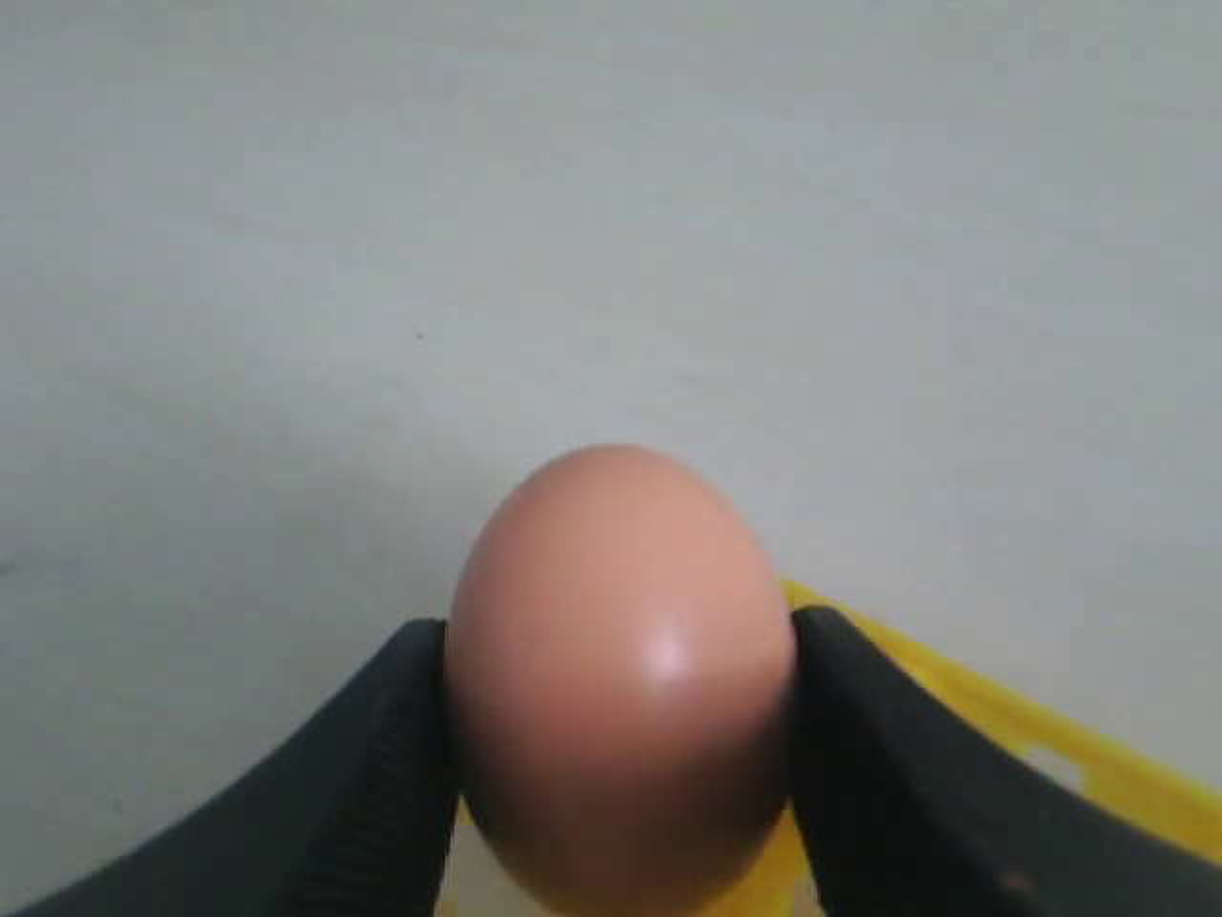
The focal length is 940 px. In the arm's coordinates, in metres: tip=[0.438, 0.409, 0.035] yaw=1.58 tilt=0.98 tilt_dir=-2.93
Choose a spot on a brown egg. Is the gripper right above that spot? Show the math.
Brown egg: at (621, 639)
Where the gripper would land: (620, 686)
Error right in the picture ≈ 0.007 m
Error up in the picture ≈ -0.005 m, after correcting for the viewing angle (in raw pixels, the point is above the landing spot)
Picture right, in the arm's axes = (cos(yaw), sin(yaw)) = (cos(1.58), sin(1.58)) = (-0.009, 1.000)
Picture up, in the arm's axes = (-sin(yaw), cos(yaw)) = (-1.000, -0.009)
Move = error right · picture right + error up · picture up = 0.007 · (-0.009, 1.000) + (-0.005) · (-1.000, -0.009) = (0.005, 0.007) m
Goal = tip + move = (0.438, 0.409) + (0.005, 0.007) = (0.443, 0.416) m
Length of the move = √(0.005² + 0.007²) = 0.009 m
Lined up (within 0.02 m)? 0.009 < 0.02, so yes
